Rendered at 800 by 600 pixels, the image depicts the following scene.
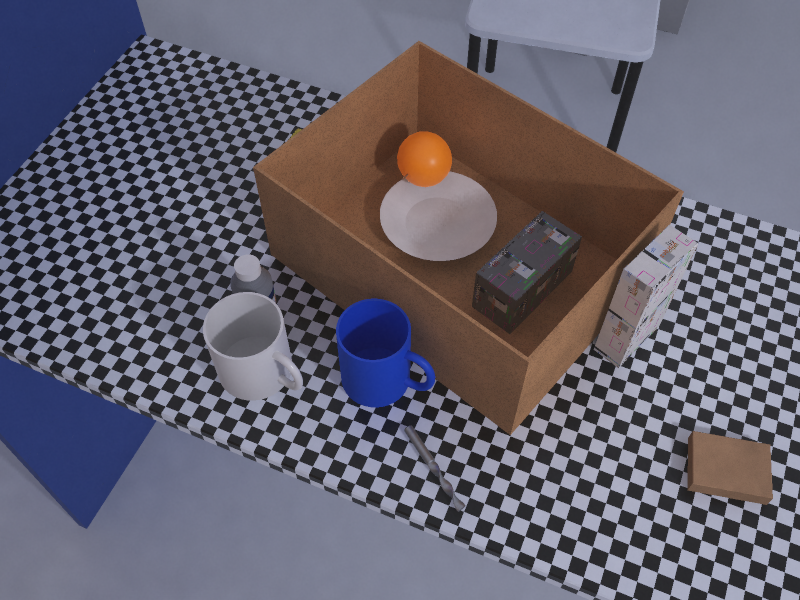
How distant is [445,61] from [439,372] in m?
0.408

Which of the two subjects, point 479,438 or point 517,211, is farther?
point 517,211

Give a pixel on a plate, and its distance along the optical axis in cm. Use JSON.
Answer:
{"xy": [439, 218], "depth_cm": 116.4}

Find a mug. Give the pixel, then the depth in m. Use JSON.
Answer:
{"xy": [377, 340], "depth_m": 1.038}

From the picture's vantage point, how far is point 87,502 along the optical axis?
5.706ft

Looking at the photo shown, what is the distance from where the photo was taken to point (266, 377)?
98.1cm

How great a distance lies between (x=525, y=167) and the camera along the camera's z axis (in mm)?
1135

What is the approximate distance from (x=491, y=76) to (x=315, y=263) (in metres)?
1.667

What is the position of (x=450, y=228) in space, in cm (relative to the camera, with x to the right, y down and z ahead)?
(6.9, -9.7, 115.4)

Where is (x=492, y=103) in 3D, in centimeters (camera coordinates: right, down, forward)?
(11.9, -25.4, 109.7)

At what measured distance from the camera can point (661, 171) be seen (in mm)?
2338

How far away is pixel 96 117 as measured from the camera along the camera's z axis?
128.2 cm

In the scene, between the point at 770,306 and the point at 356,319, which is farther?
the point at 770,306

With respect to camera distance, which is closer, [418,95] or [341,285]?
[341,285]

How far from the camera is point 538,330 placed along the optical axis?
106.7 cm

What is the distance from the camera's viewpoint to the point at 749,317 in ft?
3.550

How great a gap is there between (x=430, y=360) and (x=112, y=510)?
3.560 ft

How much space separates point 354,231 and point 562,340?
14.32 inches

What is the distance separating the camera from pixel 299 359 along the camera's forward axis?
104.7 centimetres
